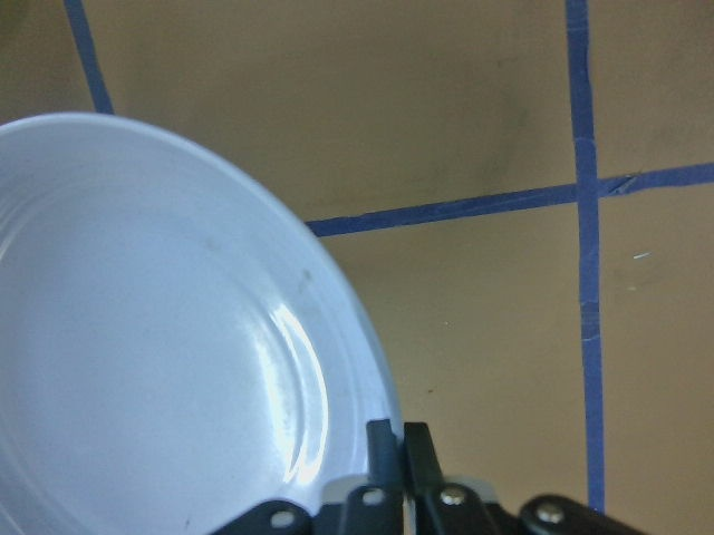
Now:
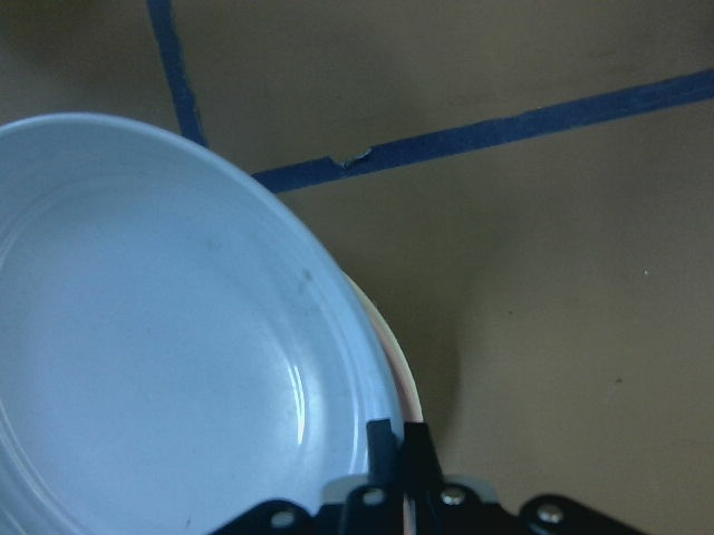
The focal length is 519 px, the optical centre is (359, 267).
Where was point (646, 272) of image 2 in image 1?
[445, 323]
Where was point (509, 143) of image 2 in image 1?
[353, 233]
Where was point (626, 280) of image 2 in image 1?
[432, 327]
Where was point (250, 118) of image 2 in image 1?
hidden
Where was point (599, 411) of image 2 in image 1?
[416, 411]
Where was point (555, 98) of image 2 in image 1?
[383, 207]
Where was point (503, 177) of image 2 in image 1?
[350, 255]
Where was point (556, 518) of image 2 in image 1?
on the gripper
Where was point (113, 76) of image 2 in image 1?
hidden
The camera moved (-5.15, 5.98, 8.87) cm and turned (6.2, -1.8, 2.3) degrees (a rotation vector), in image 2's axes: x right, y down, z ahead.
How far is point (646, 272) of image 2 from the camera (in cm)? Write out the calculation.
Same point in image 1: (445, 323)
Lens distortion: small
Corrected for the turn = (445, 323) rotated by (-6.2, 1.8, -2.3) degrees = (467, 377)
Shift in x = 467 − 646 = -179 px
Pixels from centre = 467 − 359 = 108 px
Depth = (focal length × move right − pixels from centre × move ahead) ÷ shift = (519 × (-5.15) − 108 × 8.87) ÷ (-179) = (-2672.85 − 957.96) ÷ (-179) = -3630.81 ÷ (-179) = 20.3 cm
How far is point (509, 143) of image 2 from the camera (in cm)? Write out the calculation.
Same point in image 1: (353, 233)
Lens distortion: small
Corrected for the turn = (353, 233) rotated by (-6.2, 1.8, -2.3) degrees = (369, 289)
Shift in y = 289 − 143 = 146 px
Pixels from centre = 289 − 267 = 22 px
Depth = (focal length × move down − pixels from centre × move ahead) ÷ shift = (519 × 5.98 − 22 × 8.87) ÷ 146 = (3103.62 − 195.14) ÷ 146 = 2908.48 ÷ 146 = 19.9 cm
